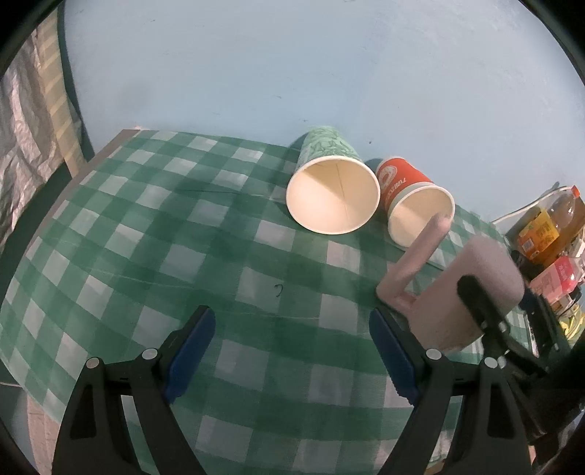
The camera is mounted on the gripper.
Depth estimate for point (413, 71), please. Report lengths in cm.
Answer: approx. 19.4 cm
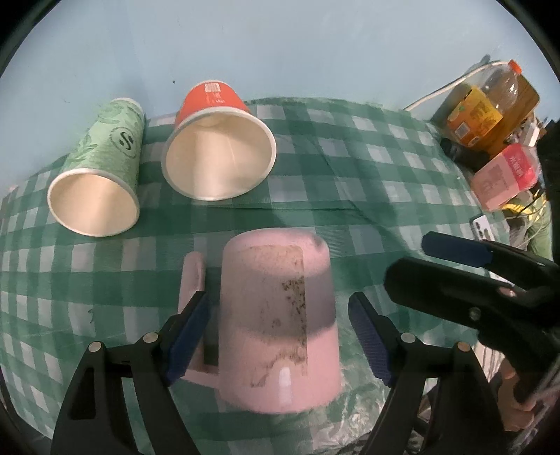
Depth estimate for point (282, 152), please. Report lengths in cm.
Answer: approx. 21.9 cm
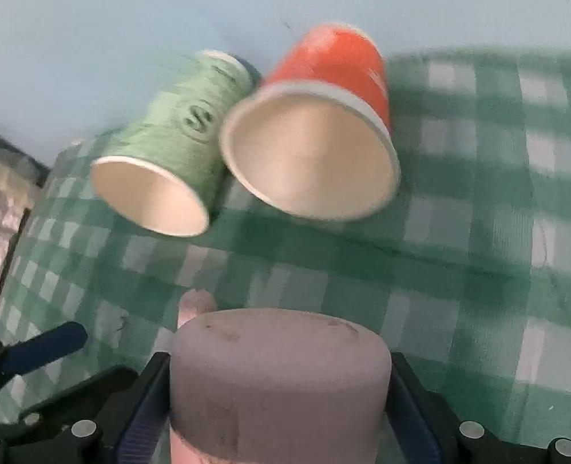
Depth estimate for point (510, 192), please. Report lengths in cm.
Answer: approx. 16.5 cm
